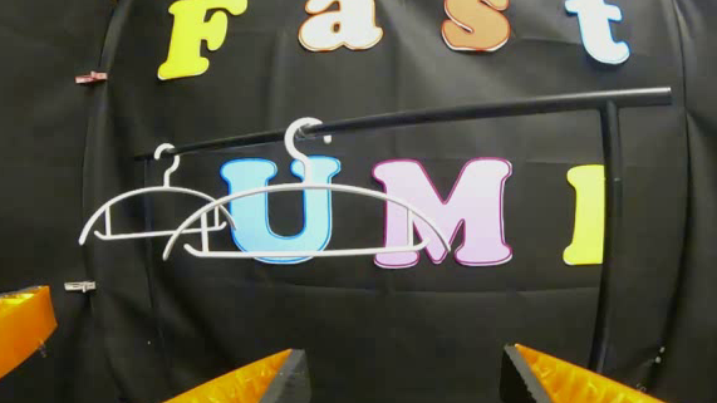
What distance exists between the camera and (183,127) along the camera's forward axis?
1072 mm

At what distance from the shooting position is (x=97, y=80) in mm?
1056

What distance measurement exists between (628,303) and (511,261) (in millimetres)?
412

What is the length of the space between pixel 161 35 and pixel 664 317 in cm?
187.1

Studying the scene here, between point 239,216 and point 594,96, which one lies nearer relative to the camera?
point 594,96

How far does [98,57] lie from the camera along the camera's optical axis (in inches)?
41.71

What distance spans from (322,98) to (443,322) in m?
0.76

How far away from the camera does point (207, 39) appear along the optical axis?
3.495 feet

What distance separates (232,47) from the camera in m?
1.07

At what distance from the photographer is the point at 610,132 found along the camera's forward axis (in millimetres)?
300

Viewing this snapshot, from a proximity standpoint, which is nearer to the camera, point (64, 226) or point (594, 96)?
point (594, 96)

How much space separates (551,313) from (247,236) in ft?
2.82

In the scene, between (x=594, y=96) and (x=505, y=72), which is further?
(x=505, y=72)

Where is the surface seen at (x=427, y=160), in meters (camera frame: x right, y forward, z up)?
(0.178, 1.021, 0.121)

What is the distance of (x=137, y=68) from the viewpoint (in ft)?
3.54

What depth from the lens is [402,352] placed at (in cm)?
101.1

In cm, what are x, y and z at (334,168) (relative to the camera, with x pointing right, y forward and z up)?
(-6.3, 104.6, 9.6)

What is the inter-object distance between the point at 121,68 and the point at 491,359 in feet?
4.93

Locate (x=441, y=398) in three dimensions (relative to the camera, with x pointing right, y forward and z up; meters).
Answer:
(0.218, 0.999, -0.640)

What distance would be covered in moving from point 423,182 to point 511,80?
0.40 m

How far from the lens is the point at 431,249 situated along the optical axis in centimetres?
101.0
